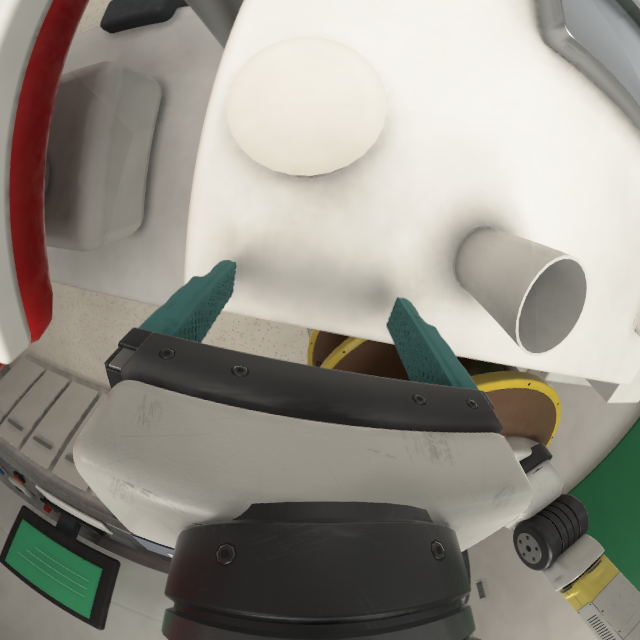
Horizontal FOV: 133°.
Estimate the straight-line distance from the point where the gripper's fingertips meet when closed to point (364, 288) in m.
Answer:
0.045

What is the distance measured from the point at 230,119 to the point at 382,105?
71mm

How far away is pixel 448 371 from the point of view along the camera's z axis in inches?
4.45

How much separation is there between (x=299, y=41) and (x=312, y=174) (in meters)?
0.071

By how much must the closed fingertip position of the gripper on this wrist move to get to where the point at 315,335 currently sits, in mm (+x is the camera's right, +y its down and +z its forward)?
(-10, 63, 628)

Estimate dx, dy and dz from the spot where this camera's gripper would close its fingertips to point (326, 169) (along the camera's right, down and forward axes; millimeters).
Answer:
(6, -53, -70)

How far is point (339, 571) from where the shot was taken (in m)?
0.025

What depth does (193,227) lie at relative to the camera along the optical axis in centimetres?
18.3

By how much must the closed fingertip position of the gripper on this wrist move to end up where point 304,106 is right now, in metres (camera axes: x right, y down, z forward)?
(-0.004, -0.077, -0.089)

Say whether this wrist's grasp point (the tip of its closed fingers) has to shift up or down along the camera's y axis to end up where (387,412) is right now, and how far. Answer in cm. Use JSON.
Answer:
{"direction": "down", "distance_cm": 4.1}

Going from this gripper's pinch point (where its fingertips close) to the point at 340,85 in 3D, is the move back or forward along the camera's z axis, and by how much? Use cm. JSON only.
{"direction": "back", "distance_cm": 9.4}

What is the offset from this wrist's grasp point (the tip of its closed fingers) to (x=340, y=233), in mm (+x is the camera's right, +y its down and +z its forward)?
(18, -44, 4)

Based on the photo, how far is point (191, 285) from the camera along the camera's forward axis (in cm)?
12.7

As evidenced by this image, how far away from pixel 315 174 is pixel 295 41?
0.071 m

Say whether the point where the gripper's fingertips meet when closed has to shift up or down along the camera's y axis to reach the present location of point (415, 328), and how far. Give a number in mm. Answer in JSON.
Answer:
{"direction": "down", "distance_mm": 22}

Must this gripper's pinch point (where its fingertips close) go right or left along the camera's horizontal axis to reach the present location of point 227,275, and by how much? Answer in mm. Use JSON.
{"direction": "left", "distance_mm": 51}

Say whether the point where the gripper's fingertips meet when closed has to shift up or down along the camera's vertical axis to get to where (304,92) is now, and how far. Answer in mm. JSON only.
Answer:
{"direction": "up", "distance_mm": 84}

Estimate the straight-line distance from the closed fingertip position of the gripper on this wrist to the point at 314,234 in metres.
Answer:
0.044

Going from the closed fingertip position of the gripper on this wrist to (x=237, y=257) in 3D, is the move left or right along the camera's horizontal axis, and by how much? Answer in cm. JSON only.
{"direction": "left", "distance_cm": 5.8}

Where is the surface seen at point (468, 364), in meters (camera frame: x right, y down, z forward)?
(0.358, 0.107, 0.592)
